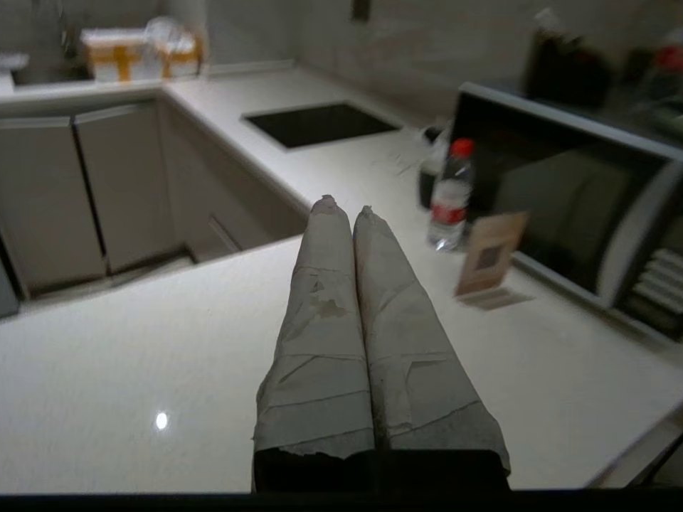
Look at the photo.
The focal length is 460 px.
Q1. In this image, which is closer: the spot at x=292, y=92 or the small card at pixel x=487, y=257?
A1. small card at pixel x=487, y=257

